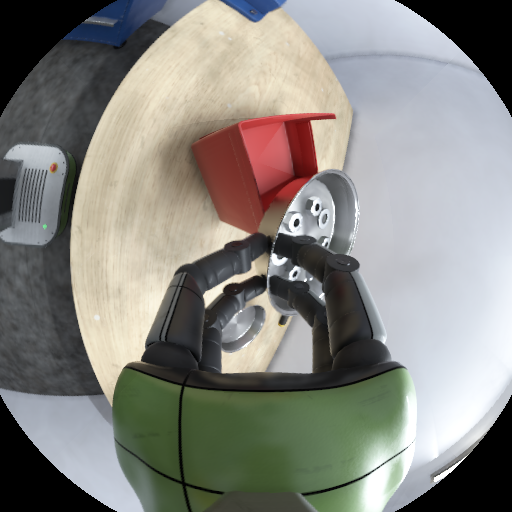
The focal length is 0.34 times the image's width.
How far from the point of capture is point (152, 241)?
9.01 inches

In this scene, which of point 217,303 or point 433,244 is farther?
point 433,244

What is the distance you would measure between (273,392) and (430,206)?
0.687 meters

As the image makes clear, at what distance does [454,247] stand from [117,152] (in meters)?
0.825

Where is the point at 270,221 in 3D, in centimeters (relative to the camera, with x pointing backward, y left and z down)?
(-12.3, -1.0, -2.5)

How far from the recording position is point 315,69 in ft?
0.956

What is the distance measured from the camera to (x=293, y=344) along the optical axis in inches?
26.80

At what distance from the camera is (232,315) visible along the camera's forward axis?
114 millimetres

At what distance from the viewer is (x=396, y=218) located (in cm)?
44.7

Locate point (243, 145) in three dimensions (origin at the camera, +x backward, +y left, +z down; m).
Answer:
(-0.143, 0.012, -0.105)

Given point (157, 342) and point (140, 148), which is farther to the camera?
point (140, 148)

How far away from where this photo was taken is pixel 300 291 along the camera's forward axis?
11.9cm

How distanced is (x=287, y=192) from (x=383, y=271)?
541 mm

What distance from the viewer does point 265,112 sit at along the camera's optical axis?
26.9 cm

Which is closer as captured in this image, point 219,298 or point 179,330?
point 179,330

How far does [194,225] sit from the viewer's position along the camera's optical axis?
0.887ft

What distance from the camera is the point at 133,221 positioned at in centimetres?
19.9

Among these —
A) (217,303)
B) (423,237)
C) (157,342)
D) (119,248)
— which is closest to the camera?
(157,342)

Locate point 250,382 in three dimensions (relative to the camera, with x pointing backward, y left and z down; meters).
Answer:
(-0.030, 0.001, 0.026)

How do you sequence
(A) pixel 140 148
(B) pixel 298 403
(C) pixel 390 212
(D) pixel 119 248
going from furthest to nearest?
(C) pixel 390 212, (D) pixel 119 248, (A) pixel 140 148, (B) pixel 298 403

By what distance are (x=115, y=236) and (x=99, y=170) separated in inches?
3.67

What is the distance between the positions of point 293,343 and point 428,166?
890 millimetres
